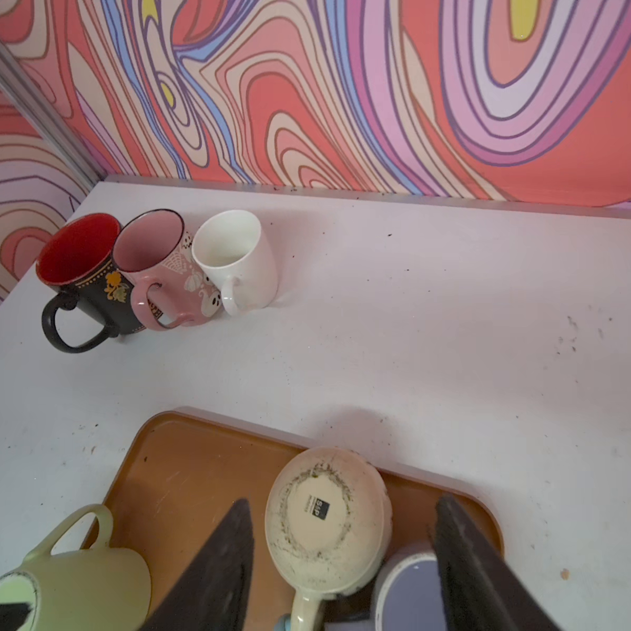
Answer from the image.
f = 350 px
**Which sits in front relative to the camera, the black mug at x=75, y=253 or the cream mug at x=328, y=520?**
The cream mug, by the look of it.

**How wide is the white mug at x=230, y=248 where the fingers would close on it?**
Just about 7.5 centimetres.

